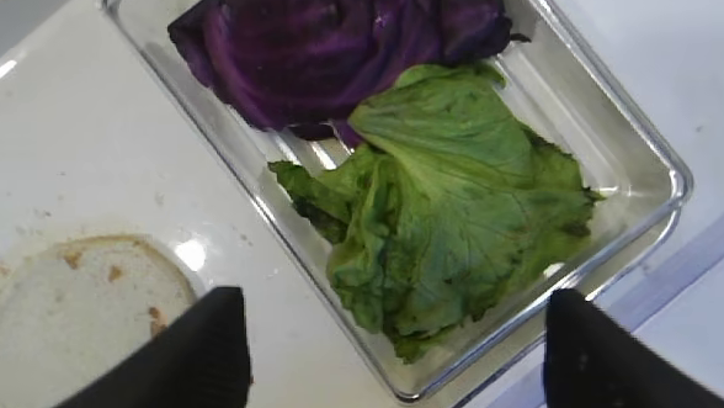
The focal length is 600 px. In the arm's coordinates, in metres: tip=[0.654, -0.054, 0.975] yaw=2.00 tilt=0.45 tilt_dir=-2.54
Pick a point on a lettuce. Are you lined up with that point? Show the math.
Lettuce: pixel (447, 213)
Spot straight below the gripper: (417, 271)
Offset right in the image ≈ 0.011 m
Offset up in the image ≈ 0.022 m
Image right, in the arm's axes = (cos(yaw), sin(yaw)) = (cos(2.00), sin(2.00)) = (-0.416, 0.909)
Image up, in the arm's axes = (-sin(yaw), cos(yaw)) = (-0.909, -0.416)
Move = offset right × image right + offset up × image up = 0.011 × (-0.416, 0.909) + 0.022 × (-0.909, -0.416) = (-0.025, 0.001) m
New position = tip + move = (0.654, -0.054) + (-0.025, 0.001) = (0.629, -0.053) m
Distance to move = √((-0.025)² + 0.001²) = 0.025 m
Lined up (within 0.02 m)? 0.025 ≥ 0.02, so no
